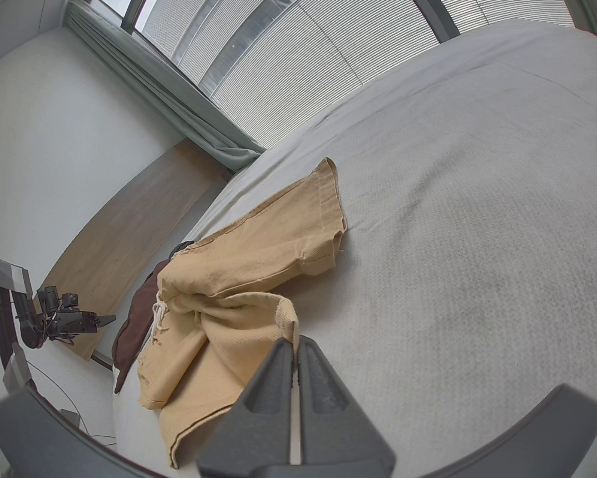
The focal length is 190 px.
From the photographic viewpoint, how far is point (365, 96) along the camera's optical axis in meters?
0.49

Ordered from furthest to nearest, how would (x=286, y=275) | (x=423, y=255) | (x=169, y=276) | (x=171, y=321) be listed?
(x=171, y=321)
(x=169, y=276)
(x=286, y=275)
(x=423, y=255)

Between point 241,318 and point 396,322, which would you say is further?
point 241,318

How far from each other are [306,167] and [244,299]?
0.992ft

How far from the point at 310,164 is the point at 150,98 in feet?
4.77

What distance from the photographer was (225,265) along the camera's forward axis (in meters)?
0.16

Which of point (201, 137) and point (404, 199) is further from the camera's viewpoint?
point (201, 137)

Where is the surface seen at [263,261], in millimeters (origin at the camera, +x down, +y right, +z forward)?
(16, -25, 138)

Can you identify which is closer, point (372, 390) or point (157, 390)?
point (372, 390)

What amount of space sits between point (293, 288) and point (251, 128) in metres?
1.31

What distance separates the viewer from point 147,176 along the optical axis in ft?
3.14

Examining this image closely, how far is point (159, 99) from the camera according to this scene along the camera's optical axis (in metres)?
0.96

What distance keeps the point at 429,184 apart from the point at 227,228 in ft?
1.25

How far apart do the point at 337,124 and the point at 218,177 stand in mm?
1122

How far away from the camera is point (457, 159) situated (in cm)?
12.2

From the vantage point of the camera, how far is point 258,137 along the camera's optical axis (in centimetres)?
120.6

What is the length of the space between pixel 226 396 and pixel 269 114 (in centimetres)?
132.1

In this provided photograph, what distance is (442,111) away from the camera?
6.93 inches

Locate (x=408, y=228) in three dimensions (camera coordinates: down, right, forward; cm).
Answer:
(-0.7, 7.4, 12.0)

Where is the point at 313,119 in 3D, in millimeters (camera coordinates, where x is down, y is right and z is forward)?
(-568, 73, 834)

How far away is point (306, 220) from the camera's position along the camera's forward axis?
211 millimetres

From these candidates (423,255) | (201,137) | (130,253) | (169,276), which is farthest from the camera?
(201,137)
